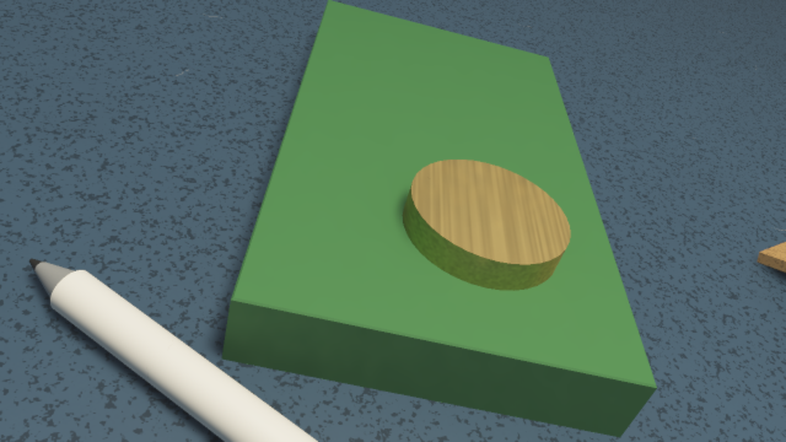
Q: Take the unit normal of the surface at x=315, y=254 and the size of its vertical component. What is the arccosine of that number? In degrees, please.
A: 0 degrees
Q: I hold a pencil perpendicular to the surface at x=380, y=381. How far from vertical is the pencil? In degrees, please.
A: 90 degrees
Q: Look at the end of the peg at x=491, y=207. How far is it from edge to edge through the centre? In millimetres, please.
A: 48 millimeters
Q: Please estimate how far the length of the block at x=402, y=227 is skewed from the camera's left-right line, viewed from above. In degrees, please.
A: 88 degrees
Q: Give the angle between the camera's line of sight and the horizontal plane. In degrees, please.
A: 36 degrees
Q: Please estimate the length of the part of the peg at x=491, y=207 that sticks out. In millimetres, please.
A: 10 millimeters
